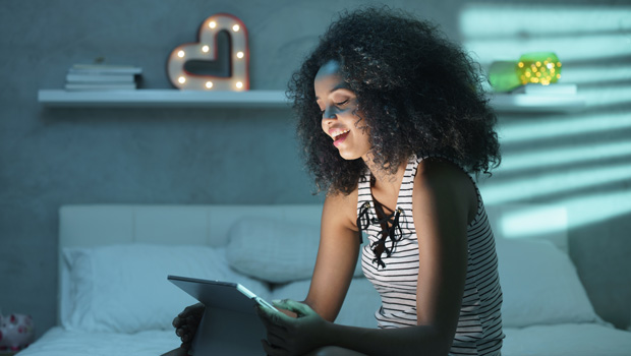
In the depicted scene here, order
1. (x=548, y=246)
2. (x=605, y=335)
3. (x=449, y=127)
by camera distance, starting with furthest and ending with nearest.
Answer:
(x=548, y=246) > (x=605, y=335) > (x=449, y=127)

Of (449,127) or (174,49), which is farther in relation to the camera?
(174,49)

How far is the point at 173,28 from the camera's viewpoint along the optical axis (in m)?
2.80

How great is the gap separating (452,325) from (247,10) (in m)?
2.12

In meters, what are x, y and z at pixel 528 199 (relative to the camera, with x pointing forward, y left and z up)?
(3.01, -1.07, -0.11)

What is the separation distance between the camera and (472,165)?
55.6 inches

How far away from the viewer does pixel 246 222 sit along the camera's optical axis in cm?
251

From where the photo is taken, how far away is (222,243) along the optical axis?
2727 mm

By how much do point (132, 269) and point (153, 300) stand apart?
0.16 metres

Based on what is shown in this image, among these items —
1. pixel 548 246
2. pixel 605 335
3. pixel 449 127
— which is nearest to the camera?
pixel 449 127

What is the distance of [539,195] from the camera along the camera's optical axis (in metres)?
3.02

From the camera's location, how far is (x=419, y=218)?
3.93ft

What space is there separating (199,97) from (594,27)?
2036 mm

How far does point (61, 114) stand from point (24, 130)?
18cm

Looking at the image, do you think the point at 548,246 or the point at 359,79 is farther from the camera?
the point at 548,246

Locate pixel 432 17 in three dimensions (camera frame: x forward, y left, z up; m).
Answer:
(2.88, -0.56, 0.77)

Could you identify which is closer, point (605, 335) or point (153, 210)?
point (605, 335)

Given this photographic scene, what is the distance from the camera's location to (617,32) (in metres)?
3.09

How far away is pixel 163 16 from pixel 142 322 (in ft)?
4.67

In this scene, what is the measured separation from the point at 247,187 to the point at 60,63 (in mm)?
1019

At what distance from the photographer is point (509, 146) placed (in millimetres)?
2988

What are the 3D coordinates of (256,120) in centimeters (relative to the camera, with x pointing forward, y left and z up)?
(284, 28, 27)

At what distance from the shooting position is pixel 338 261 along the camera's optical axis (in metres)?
1.52
